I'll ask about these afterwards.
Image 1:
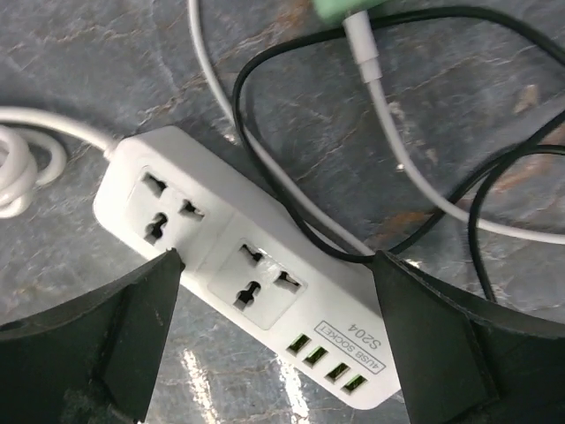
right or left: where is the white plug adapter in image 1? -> left
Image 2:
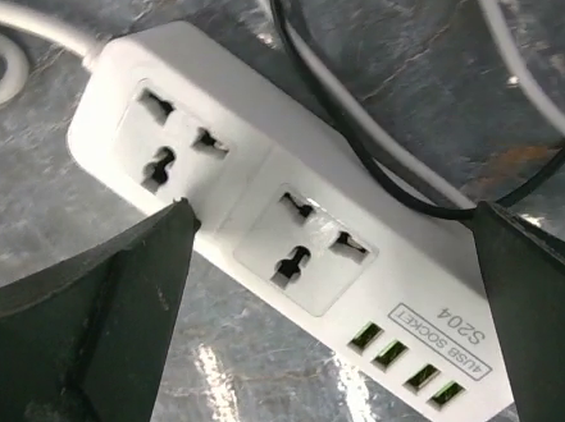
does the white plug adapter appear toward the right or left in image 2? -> left
